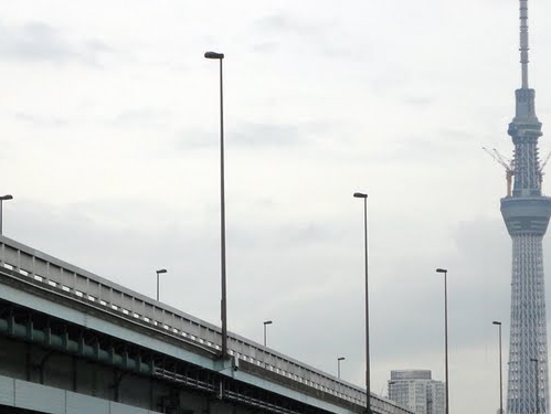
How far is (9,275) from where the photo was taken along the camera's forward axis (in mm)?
38045

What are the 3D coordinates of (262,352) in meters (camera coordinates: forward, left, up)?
(61.51, 0.51, -5.57)

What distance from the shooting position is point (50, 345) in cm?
4193

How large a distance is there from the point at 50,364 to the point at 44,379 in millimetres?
665

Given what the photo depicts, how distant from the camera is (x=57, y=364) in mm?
43405

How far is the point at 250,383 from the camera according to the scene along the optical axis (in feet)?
191

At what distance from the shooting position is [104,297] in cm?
4575

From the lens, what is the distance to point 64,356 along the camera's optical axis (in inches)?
1728

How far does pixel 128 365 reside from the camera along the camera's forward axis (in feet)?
157

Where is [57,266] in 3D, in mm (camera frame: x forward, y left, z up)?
(43252, 5858, -1605)

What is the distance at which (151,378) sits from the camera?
5040cm

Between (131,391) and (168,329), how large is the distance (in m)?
2.34

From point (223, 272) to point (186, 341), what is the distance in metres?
8.20

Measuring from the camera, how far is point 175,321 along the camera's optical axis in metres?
52.0

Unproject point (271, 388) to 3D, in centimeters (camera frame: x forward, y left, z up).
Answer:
(6003, 16, -676)

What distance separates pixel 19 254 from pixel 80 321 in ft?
9.88
